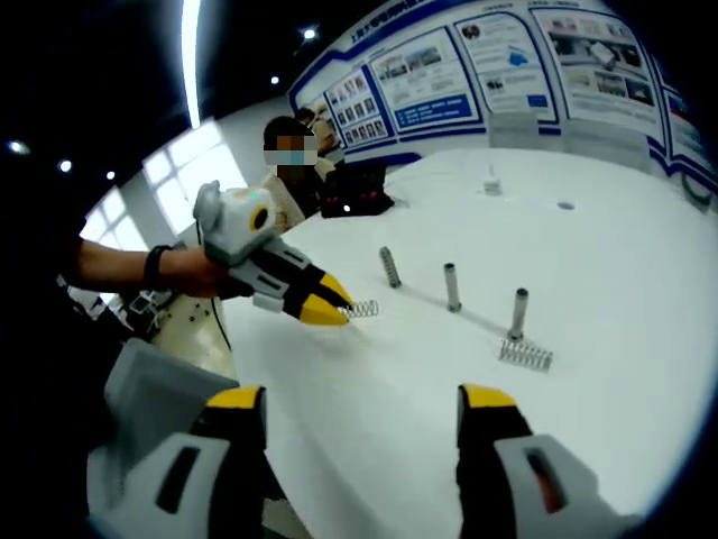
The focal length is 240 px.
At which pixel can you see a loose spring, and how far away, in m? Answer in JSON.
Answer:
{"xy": [524, 356], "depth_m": 0.168}

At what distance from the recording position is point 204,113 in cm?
276.6

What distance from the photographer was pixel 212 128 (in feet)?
9.780

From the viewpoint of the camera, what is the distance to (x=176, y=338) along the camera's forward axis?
7.009 ft

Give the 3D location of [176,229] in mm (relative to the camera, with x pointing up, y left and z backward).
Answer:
(866, 3312, -3172)

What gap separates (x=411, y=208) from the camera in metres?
0.523

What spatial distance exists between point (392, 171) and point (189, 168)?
3.508 meters

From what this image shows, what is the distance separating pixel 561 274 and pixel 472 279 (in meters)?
0.123

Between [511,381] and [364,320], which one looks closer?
[511,381]

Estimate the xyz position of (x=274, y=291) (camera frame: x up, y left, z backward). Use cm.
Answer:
(-1.3, 8.5, -21.6)

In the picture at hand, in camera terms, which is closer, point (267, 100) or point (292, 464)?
point (292, 464)

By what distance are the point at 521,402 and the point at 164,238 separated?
476.7 centimetres

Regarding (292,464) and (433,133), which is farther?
(433,133)

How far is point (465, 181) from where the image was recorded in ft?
1.864

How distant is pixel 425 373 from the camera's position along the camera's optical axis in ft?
0.658

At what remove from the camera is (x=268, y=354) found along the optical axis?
0.295 meters

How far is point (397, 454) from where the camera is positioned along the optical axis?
14.7 cm

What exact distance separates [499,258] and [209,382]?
42.0 cm
